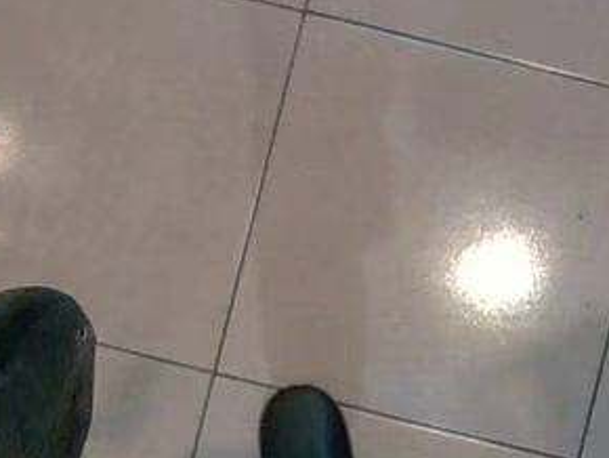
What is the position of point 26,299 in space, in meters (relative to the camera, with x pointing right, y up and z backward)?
(-0.030, -0.008, -0.092)

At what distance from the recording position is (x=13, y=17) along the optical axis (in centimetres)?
67.3

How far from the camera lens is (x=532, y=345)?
2.125 feet

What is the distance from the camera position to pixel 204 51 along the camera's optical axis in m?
0.669

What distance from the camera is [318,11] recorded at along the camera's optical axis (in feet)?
2.193

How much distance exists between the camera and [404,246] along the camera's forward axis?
65.4 cm

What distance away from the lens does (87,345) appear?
9.9cm

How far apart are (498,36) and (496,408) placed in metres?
0.286

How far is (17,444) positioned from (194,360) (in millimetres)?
584

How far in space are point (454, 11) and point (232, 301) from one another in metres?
0.280

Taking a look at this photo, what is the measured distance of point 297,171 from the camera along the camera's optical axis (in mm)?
660

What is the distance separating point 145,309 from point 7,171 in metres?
0.151

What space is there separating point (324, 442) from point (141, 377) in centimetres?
14.9

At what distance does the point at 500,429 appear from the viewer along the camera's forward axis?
64.4 cm

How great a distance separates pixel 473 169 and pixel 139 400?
31.2 centimetres

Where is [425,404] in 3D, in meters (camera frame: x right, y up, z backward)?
(0.093, -0.135, -0.645)

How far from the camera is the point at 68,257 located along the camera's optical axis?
65.8 centimetres

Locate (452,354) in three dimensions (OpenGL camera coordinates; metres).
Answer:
(0.114, -0.096, -0.648)
